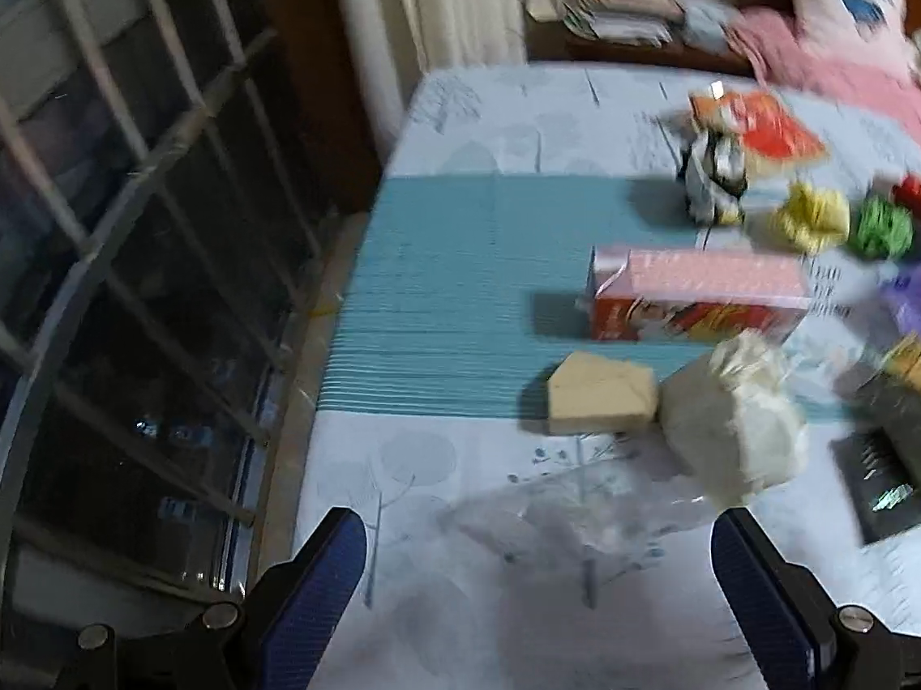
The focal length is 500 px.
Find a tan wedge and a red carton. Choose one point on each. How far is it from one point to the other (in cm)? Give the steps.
Tan wedge: pixel (601, 393), depth: about 26.9 cm
Red carton: pixel (697, 294), depth: about 26.8 cm
Gap in the image plane: about 7.9 cm
Depth gap = 26.9 - 26.8 = 0.1 cm
Total distance = sqrt(gap in the image plane^2 + depth gap^2) = sqrt(7.9^2 + 0.1^2) = 7.9 cm
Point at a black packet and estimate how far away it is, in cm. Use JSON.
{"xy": [888, 487], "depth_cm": 25.3}
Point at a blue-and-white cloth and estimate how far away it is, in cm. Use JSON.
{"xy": [453, 257], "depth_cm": 35.1}
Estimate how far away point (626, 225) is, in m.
0.37
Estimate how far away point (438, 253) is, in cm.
35.3
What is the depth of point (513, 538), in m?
0.25
